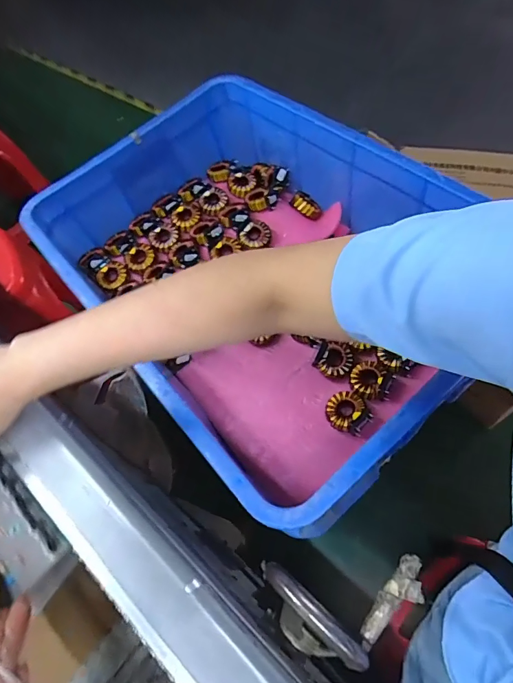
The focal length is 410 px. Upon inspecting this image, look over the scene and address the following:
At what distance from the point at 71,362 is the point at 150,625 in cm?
18.9

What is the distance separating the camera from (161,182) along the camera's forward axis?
2.626 ft

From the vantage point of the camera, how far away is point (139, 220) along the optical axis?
28.46 inches

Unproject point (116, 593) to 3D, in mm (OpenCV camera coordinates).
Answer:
(-98, 176, 289)

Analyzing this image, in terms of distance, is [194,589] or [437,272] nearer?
[437,272]

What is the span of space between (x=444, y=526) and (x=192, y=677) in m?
0.862

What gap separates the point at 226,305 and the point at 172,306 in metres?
0.040

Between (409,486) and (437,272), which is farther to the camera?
(409,486)

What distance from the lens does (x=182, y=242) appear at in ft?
2.229

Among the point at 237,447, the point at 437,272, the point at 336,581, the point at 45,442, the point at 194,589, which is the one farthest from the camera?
the point at 336,581

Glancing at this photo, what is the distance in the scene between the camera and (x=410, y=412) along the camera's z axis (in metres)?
0.361

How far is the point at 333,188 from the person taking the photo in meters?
0.663

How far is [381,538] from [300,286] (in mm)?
855

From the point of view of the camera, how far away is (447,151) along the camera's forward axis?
1121mm

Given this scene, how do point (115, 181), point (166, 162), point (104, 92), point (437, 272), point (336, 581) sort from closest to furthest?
point (437, 272)
point (115, 181)
point (166, 162)
point (336, 581)
point (104, 92)

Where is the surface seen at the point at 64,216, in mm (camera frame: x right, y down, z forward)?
(-315, -205, 677)

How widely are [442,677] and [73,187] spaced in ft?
2.491

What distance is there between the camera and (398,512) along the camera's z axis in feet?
3.176

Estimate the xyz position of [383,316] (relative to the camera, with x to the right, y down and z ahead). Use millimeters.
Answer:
(75, -15, 243)

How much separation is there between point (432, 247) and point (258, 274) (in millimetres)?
117

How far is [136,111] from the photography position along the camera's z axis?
2312mm

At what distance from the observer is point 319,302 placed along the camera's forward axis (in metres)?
0.283

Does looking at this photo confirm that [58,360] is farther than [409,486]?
No
